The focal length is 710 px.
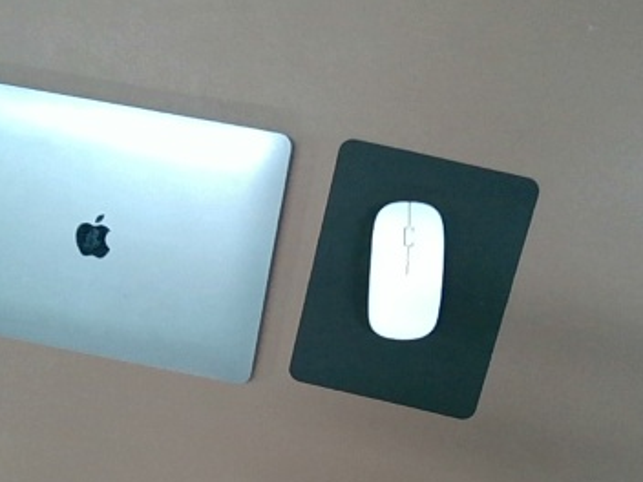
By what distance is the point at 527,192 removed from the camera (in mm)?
590

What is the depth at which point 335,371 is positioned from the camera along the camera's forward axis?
606 mm

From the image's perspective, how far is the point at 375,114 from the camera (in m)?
0.586

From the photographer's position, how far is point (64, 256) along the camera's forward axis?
0.591m

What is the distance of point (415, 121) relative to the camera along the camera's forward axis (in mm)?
586

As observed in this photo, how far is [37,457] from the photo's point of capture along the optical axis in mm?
617

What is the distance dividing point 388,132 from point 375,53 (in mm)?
61

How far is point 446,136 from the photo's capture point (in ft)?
1.927

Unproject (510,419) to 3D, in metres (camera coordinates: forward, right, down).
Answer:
(0.608, 0.163, 0.154)

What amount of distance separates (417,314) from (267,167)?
170 millimetres

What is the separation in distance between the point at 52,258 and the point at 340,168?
254 millimetres

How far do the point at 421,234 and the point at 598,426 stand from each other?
0.232 m

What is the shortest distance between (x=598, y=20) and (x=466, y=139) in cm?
13.1

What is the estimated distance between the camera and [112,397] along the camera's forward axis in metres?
0.610

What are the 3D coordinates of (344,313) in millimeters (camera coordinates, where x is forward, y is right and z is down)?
(601, 19, 62)

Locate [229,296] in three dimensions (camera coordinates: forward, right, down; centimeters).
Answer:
(59.2, -7.8, 4.7)

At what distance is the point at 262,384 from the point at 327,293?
9.9 cm

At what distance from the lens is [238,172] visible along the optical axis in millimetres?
581
